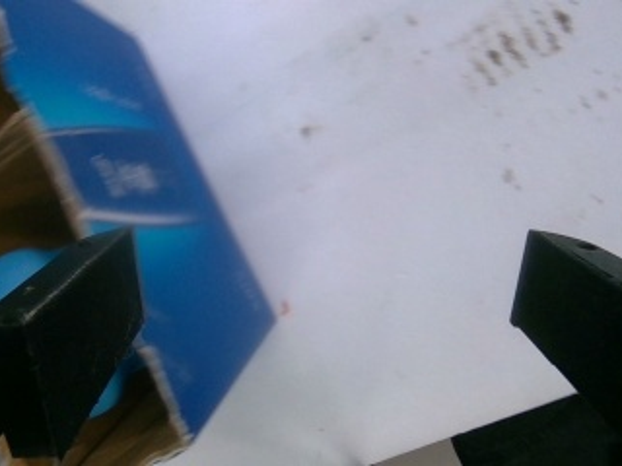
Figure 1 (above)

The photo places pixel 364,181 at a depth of 31.0 centimetres.
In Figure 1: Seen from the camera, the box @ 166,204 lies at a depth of 23.8 centimetres.
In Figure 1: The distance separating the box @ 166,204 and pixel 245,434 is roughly 21.7 centimetres.
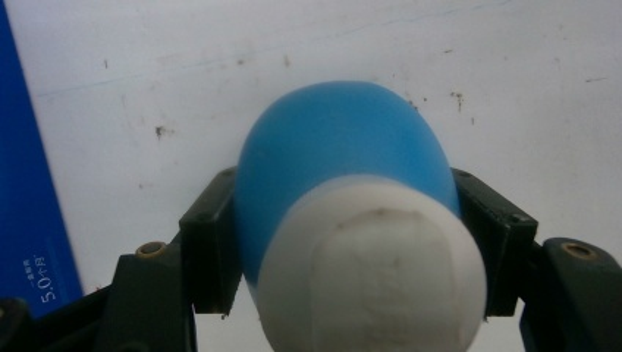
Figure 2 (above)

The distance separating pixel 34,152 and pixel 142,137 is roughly 7.2 centimetres.
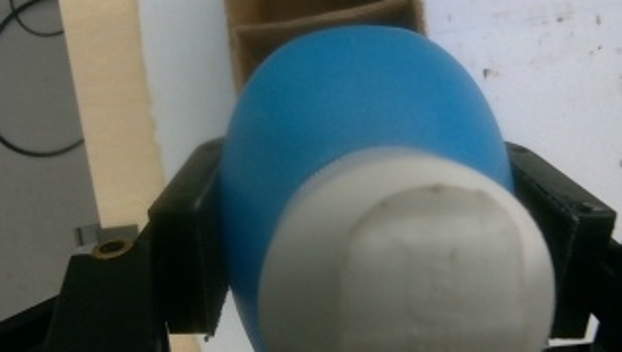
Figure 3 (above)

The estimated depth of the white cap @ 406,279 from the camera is 5.5 centimetres.
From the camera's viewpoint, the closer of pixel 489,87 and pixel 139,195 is pixel 489,87.
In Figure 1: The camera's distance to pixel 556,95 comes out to 28.7 centimetres.
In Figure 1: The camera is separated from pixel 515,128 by 29.3 centimetres.
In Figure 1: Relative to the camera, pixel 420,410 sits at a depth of 32.8 centimetres.
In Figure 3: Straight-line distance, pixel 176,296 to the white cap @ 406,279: 4.5 centimetres.
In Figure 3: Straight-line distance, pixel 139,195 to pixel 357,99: 40.0 centimetres.
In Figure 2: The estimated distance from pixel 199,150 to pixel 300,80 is 8.8 centimetres.
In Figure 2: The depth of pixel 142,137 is 22.7 centimetres.
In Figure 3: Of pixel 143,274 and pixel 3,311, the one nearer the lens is pixel 143,274.
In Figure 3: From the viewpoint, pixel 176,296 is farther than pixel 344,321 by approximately 2.3 centimetres.
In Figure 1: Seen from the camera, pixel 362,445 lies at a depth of 33.8 centimetres.
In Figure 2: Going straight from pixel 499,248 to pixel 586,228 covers 23.5 centimetres.
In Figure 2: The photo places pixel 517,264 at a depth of 7.2 centimetres.
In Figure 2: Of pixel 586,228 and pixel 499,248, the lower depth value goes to pixel 499,248.
